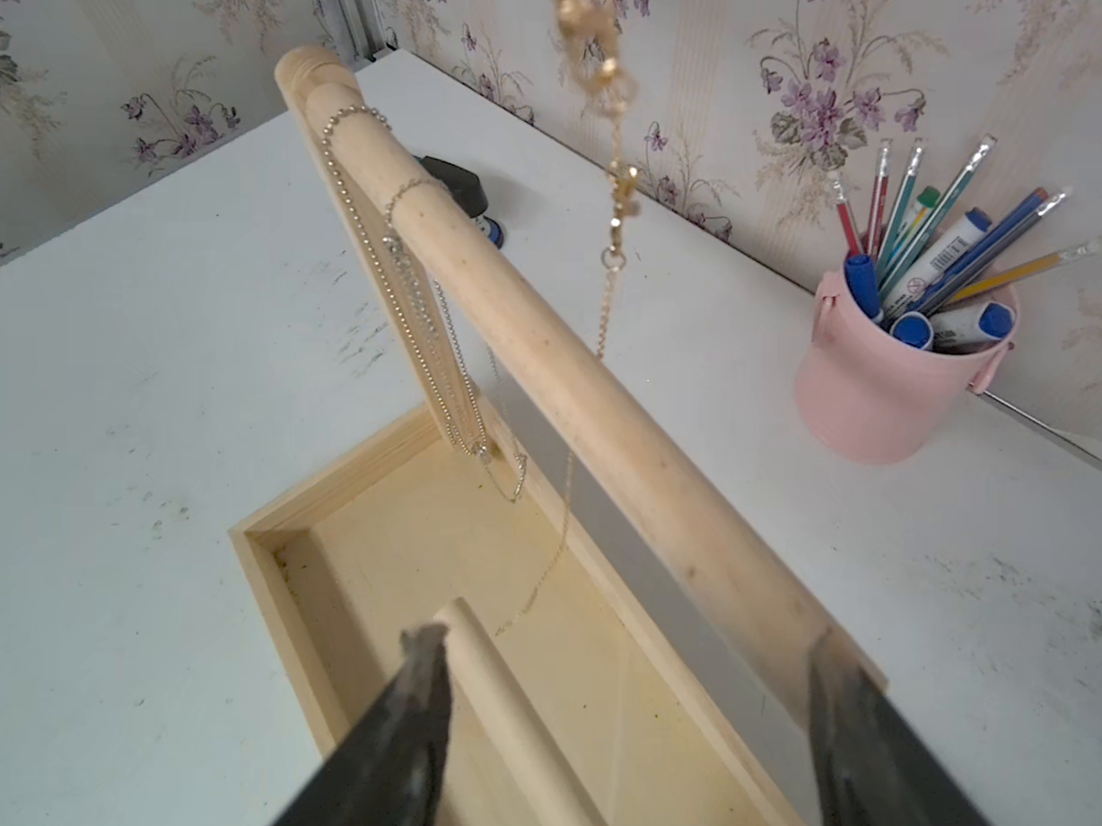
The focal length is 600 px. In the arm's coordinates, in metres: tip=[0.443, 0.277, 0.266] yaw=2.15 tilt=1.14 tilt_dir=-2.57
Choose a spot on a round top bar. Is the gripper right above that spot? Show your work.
Round top bar: pixel (591, 397)
Spot straight below the gripper: (609, 789)
Error right in the picture ≈ -0.007 m
Error up in the picture ≈ 0.053 m
Picture right, in the arm's axes = (cos(yaw), sin(yaw)) = (cos(2.15), sin(2.15)) = (-0.547, 0.837)
Picture up, in the arm's axes = (-sin(yaw), cos(yaw)) = (-0.837, -0.547)
Move = error right * picture right + error up * picture up = -0.007 * (-0.547, 0.837) + 0.053 * (-0.837, -0.547) = (-0.041, -0.035) m
New position = tip + move = (0.443, 0.277) + (-0.041, -0.035) = (0.402, 0.242) m
Length of the move = sqrt((-0.041)^2 + (-0.035)^2) = 0.054 m
Lined up (within 0.02 m)? 0.054 >= 0.02, so no
